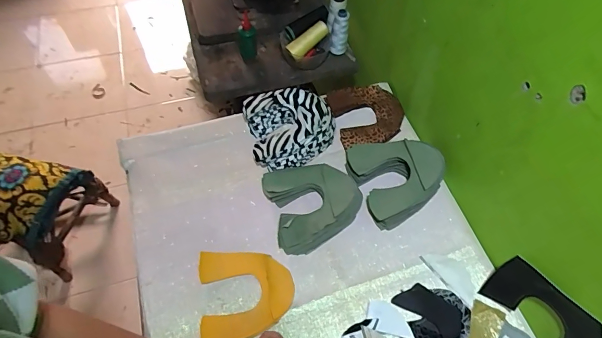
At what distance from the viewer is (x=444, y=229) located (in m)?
0.715

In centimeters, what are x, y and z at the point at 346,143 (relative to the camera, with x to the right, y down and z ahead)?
(9.6, -5.5, 80.1)

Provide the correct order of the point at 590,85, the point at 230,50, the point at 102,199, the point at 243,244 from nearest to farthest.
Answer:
the point at 590,85
the point at 243,244
the point at 230,50
the point at 102,199

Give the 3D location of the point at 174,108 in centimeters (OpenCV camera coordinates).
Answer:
(-58.6, -28.0, 175.9)

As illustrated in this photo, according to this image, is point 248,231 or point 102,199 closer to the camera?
point 248,231

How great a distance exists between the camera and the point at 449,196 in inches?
29.71

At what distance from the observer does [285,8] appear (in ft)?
3.462

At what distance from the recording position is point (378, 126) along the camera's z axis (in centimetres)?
81.8

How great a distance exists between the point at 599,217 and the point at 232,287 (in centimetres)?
53.4

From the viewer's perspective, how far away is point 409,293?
64.6 cm

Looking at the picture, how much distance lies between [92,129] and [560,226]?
1717mm

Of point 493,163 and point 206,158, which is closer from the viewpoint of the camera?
point 493,163

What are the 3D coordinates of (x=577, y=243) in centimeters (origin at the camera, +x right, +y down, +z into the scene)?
(36.6, 9.9, 49.5)

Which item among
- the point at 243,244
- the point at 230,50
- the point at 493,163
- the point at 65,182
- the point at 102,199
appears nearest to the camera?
the point at 493,163

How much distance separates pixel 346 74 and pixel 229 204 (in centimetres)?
46.0

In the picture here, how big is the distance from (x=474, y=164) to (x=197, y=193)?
0.517 m

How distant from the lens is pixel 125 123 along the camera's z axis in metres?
1.700

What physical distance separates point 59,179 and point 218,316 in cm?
81.4

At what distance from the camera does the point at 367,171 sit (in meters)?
0.737

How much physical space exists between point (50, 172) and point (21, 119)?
69.8 centimetres

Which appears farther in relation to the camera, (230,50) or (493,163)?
(230,50)

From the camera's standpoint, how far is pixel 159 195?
72.3 cm

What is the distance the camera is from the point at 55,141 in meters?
1.603
